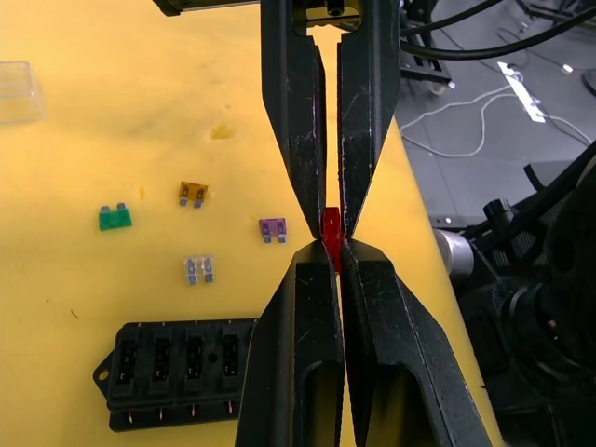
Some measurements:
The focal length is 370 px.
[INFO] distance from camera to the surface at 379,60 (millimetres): 90
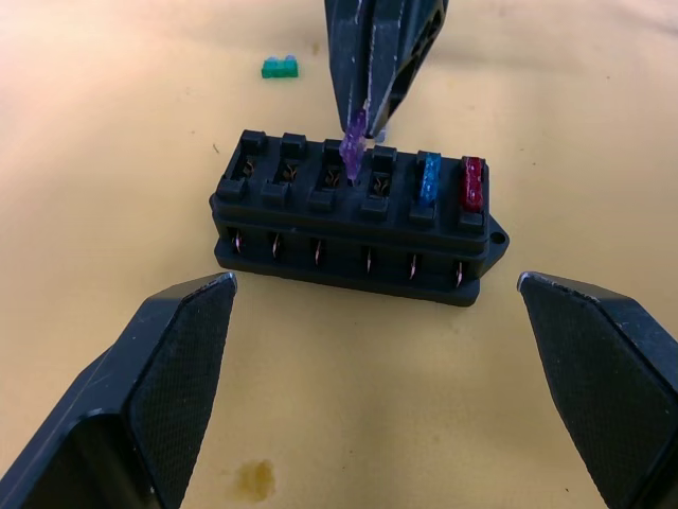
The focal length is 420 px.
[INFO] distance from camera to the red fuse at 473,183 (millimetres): 130
